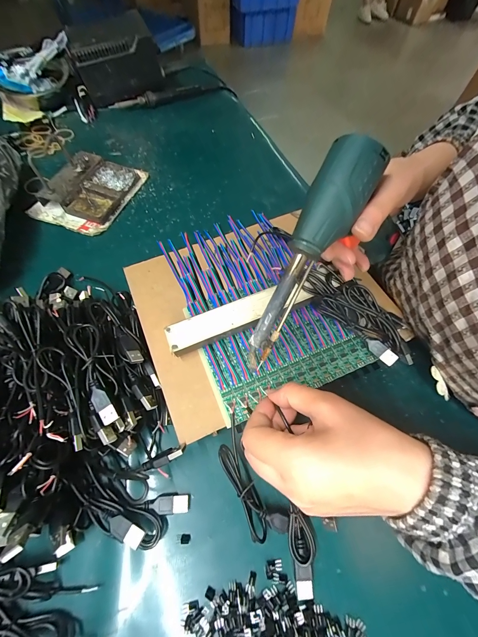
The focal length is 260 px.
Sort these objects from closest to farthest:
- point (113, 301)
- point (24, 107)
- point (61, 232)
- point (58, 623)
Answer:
1. point (58, 623)
2. point (113, 301)
3. point (61, 232)
4. point (24, 107)

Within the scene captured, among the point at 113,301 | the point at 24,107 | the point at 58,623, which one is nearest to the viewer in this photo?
the point at 58,623

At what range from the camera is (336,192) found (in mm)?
187

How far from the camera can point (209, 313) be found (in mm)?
256

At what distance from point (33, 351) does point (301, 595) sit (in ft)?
0.958

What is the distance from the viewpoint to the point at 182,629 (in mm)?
197

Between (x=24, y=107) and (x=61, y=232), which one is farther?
(x=24, y=107)

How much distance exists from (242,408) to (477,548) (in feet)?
0.538

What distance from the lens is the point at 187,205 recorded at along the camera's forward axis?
40.5cm

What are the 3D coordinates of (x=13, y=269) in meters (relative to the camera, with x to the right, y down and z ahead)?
(-0.300, -0.065, 0.348)

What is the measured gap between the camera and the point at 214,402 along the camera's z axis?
0.787 feet

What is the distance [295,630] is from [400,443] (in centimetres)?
16.7

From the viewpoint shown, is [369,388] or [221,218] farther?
[221,218]

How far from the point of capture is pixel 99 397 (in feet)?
0.709

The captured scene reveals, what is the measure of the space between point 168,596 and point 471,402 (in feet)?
0.973

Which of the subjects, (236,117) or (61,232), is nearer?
(61,232)

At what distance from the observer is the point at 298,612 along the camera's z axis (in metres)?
0.199

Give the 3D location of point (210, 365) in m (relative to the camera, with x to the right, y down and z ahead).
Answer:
(-0.028, 0.046, 0.255)

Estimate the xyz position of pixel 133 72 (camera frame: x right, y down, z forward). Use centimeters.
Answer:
(-19.5, -45.5, 48.2)

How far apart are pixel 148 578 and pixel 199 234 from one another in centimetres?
33.8

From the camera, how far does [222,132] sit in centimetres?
48.5

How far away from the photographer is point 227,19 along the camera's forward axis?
6.326 feet

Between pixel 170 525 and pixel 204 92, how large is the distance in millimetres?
710
